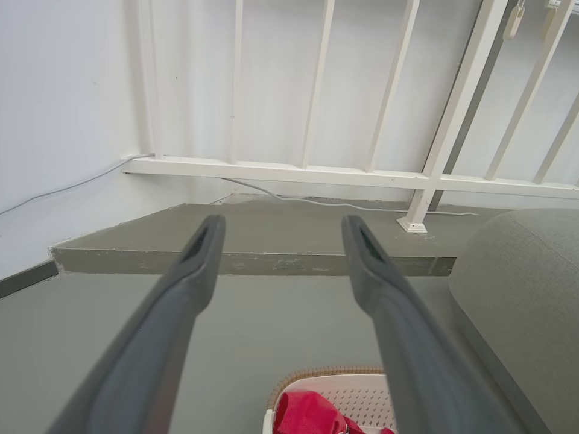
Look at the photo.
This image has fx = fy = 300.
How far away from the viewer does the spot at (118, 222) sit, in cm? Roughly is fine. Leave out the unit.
79

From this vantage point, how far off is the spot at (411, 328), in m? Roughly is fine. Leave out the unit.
0.07

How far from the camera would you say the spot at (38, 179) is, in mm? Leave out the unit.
581

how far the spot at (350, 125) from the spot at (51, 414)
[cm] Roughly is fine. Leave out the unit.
106

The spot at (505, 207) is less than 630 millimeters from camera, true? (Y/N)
N

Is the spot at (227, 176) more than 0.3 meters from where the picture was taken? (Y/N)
Y

